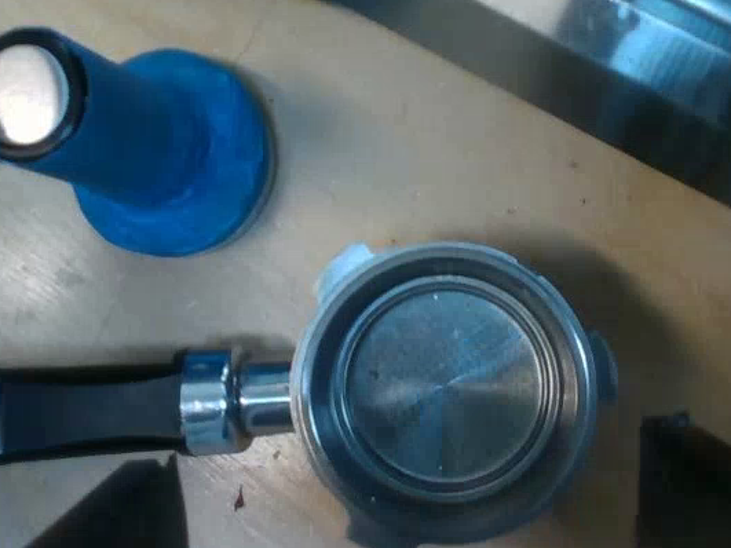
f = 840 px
Query: From this vantage point, how far off is the point at (435, 468)? Measure in inches. Roughly is fine.
Result: 7
Query: Which one's further back, the point at (387, 95) or the point at (387, 508)?
Result: point at (387, 95)
Query: Report the depth value at the point at (500, 413). Measure in inches. Roughly is fine.
Result: 7
Query: Depth reading at the point at (443, 477)? Measure in inches. Roughly is fine.
Result: 7
Query: The point at (500, 413) and the point at (387, 95): distance? Measure in inches. Roughly is fine.
Result: 3
Query: The point at (245, 382) — depth? Measure in inches. Roughly is fine.
Result: 8
Query: i need the depth for the point at (10, 388)
Measure in inches. Roughly is fine.
Result: 8
